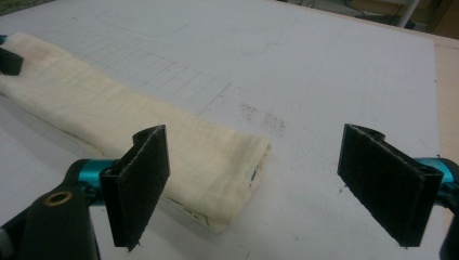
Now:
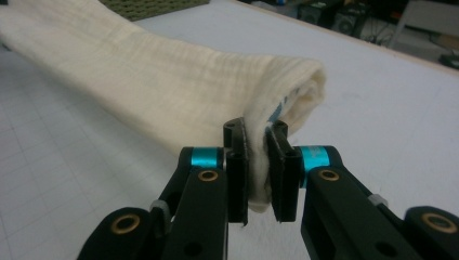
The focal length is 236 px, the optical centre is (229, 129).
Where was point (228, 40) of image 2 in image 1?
[156, 11]
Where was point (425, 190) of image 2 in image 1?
[331, 101]
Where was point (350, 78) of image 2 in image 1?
[270, 31]
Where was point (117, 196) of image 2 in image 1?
[71, 154]
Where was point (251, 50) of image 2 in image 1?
[180, 18]
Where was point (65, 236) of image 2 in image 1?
[26, 195]
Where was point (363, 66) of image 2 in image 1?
[280, 20]
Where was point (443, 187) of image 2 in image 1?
[342, 98]
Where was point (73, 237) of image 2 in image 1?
[34, 194]
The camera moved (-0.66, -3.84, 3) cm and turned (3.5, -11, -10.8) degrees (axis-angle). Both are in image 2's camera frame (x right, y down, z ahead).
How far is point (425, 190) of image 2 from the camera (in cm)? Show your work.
Same point in image 1: (331, 101)
Lens distortion: small
Without the rotation = (331, 101) rotated by (-3.5, 11, 10.8) degrees = (392, 139)
Disparity in y = 139 - 190 = -51 px
Pixels from centre = 139 - 129 = 10 px
Depth = (focal length × move down - pixels from centre × move ahead) / disparity = (236 × (-3.84) - 10 × 3) / (-51) = (-906.24 - 30) / (-51) = -936.24 / (-51) = 18.4 cm
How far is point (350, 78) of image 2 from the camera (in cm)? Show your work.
Same point in image 1: (270, 31)
Lens distortion: small
Without the rotation = (270, 31) rotated by (-3.5, 11, 10.8) degrees = (335, 56)
Disparity in y = 56 - 78 = -22 px
Pixels from centre = 56 - 129 = -73 px
Depth = (focal length × move down - pixels from centre × move ahead) / disparity = (236 × (-3.84) - (-73) × 3) / (-22) = (-906.24 - (-219)) / (-22) = -687.24 / (-22) = 31.2 cm
